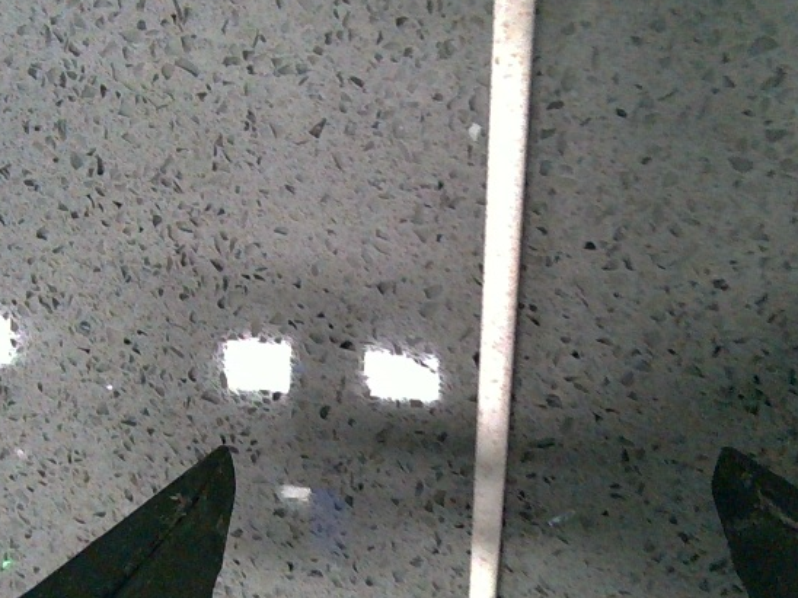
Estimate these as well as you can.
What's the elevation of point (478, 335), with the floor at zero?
0.0 centimetres

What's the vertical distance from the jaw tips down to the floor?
1.5 centimetres

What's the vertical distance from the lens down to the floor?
11.0 centimetres

